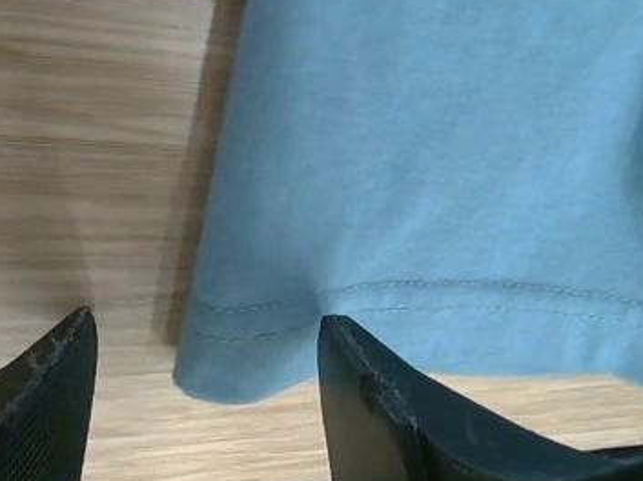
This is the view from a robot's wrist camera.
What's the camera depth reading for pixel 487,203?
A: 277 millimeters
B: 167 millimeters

B

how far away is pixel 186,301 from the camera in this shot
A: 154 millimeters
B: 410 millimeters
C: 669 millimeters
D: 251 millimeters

A

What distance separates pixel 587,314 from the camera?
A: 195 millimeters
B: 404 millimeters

A

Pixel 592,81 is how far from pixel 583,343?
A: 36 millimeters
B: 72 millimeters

B

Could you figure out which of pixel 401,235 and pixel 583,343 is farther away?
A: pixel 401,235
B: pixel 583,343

B

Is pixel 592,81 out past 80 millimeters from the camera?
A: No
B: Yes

B

